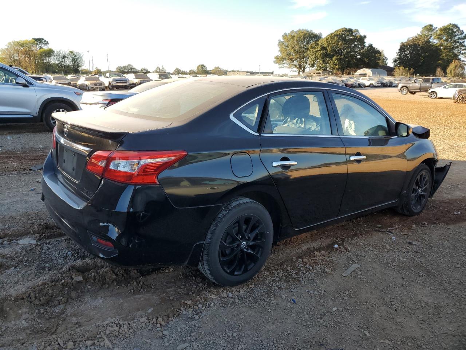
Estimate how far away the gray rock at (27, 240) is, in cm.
360.5
